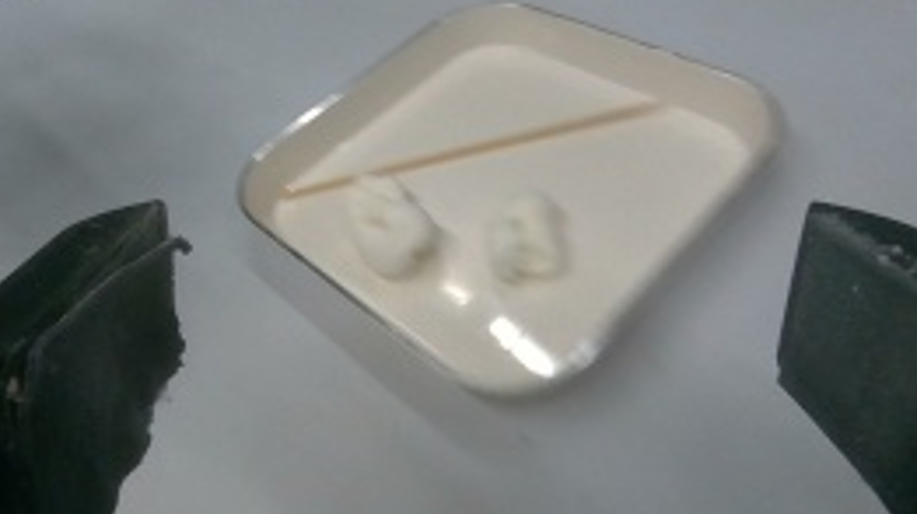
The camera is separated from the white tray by 31 centimeters.
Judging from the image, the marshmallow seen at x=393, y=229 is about 4 centimeters long.
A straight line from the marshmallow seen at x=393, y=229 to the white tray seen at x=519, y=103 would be 8 centimeters long.
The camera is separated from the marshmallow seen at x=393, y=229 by 26 centimeters.
